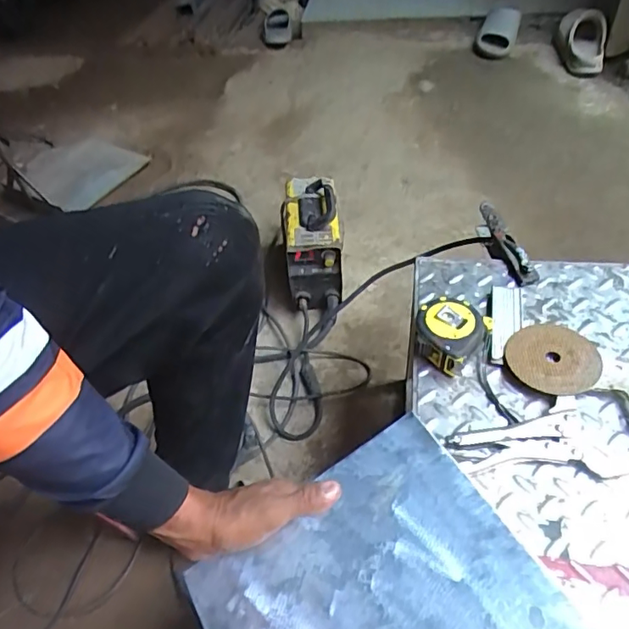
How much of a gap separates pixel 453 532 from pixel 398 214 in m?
0.871

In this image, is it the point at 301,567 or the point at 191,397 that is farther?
the point at 191,397

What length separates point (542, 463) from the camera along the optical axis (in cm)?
52.4

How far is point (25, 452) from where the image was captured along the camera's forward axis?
0.388m

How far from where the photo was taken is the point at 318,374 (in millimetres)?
981

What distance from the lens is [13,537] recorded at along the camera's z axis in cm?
81.8

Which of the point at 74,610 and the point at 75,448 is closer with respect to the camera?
the point at 75,448

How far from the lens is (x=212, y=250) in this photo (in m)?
0.441

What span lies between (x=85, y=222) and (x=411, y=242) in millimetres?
835

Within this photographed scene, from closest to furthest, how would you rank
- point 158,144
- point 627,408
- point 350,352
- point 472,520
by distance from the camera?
point 472,520, point 627,408, point 350,352, point 158,144

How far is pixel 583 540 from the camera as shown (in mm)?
479

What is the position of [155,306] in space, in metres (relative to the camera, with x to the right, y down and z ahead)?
(-0.134, -0.007, 0.449)

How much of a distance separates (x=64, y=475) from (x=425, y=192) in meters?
1.046

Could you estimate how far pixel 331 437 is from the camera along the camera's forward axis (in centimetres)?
90.6

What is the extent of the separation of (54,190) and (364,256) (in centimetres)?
80.8

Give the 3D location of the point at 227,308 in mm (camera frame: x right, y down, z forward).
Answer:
(-79, -6, 481)

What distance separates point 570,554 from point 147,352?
0.417 metres

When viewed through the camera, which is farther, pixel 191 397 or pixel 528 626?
pixel 191 397

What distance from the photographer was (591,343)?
60.8 centimetres

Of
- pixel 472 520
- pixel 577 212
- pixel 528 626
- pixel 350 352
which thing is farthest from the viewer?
pixel 577 212

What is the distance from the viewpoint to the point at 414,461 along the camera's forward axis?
0.485 m

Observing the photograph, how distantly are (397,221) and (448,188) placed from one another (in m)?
0.162

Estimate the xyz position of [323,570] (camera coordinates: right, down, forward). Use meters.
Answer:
(0.007, 0.215, 0.447)
